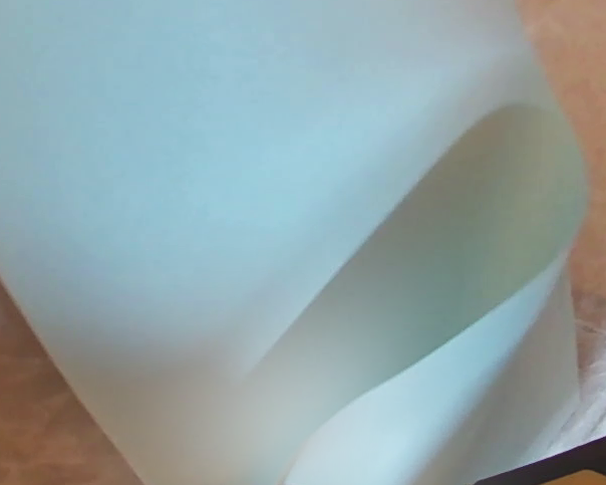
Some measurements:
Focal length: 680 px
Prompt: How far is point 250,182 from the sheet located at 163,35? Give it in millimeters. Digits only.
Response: 22

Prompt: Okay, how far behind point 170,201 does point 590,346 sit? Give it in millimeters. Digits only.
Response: 91

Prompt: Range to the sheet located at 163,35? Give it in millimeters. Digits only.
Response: 73

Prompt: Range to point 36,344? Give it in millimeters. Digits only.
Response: 74

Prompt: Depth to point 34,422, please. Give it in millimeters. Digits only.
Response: 76

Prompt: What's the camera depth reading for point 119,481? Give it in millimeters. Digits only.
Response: 86

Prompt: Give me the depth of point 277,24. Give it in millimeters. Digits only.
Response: 81

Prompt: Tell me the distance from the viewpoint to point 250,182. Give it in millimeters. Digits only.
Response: 84

